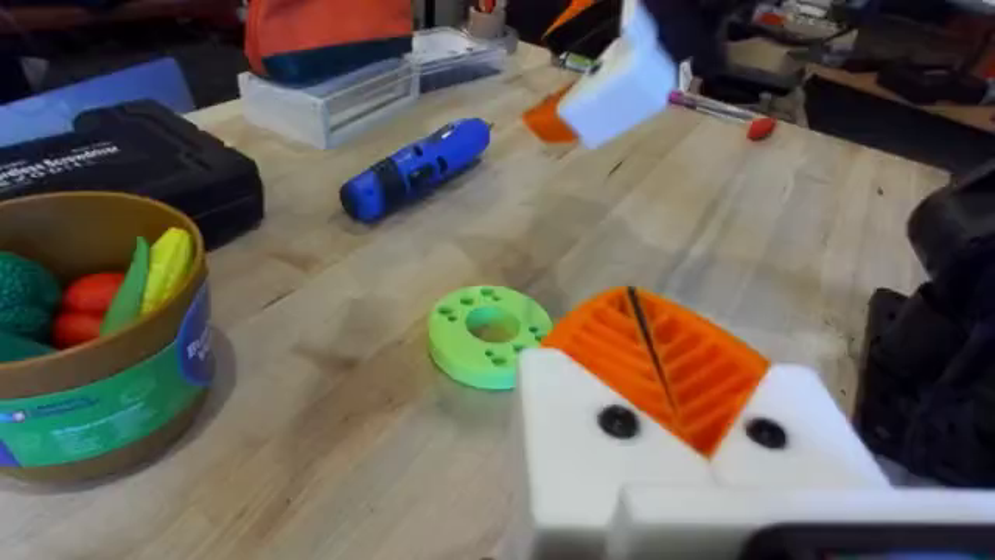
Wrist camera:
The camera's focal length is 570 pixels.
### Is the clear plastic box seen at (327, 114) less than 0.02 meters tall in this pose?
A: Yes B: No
B

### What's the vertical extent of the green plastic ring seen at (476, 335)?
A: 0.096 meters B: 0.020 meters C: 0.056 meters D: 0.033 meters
B

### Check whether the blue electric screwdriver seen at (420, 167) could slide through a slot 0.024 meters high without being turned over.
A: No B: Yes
A

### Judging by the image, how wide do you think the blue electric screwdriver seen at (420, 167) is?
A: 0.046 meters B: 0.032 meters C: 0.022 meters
A

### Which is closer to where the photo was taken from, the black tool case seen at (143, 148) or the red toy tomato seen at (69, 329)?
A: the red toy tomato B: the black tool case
A

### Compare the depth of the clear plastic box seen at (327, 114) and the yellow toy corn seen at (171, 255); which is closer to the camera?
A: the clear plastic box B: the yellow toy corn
B

